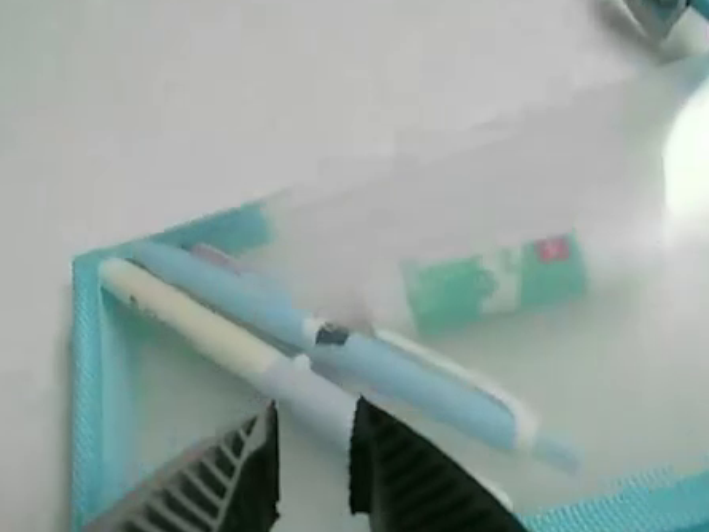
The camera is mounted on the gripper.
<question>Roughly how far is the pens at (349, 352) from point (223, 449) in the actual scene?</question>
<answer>9.3 cm</answer>
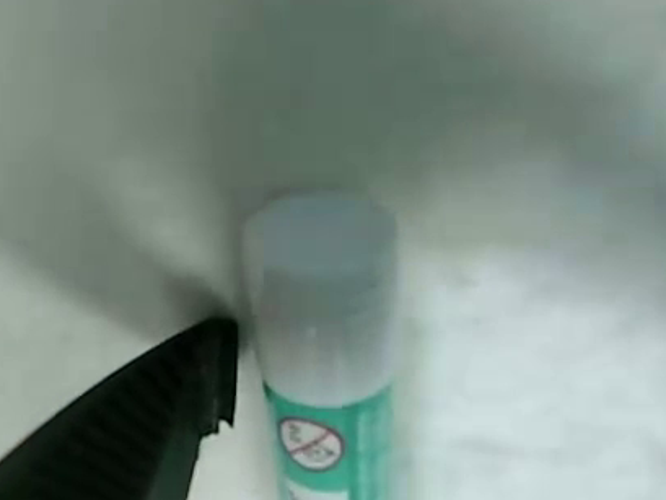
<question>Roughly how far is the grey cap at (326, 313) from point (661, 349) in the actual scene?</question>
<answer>5.2 cm</answer>
